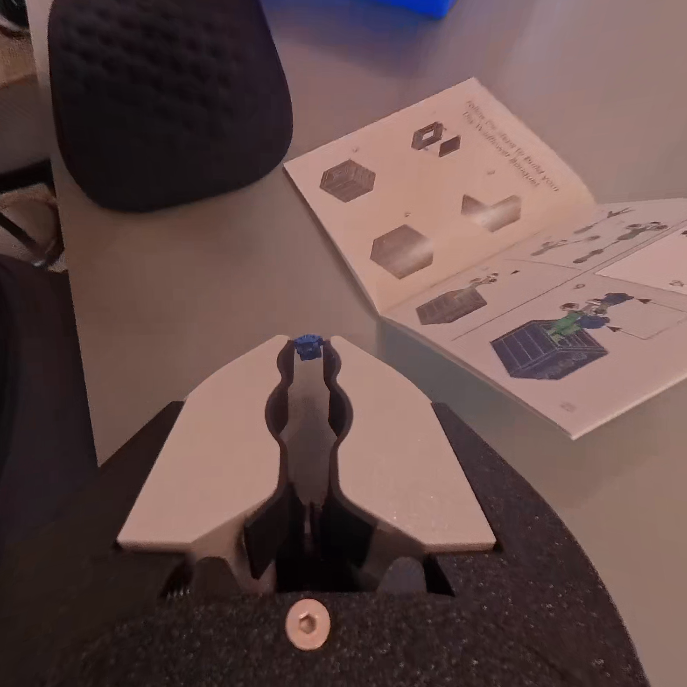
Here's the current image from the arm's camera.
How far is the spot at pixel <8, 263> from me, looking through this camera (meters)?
0.206 m
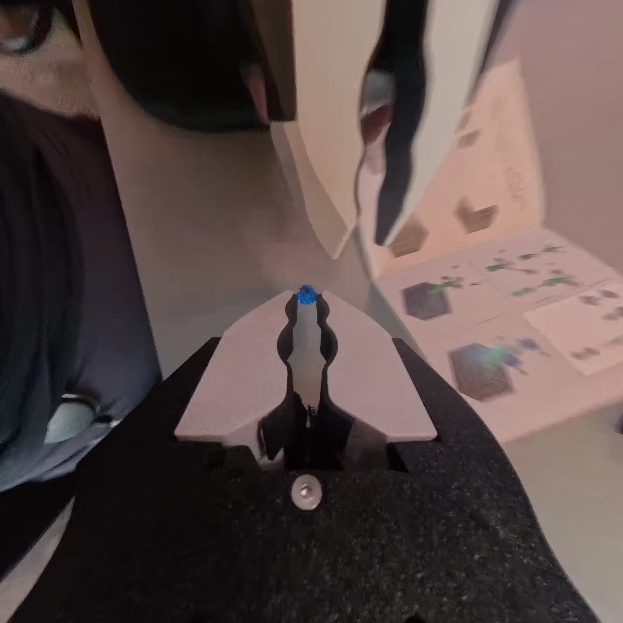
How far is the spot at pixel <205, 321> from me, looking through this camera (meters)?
0.159 m
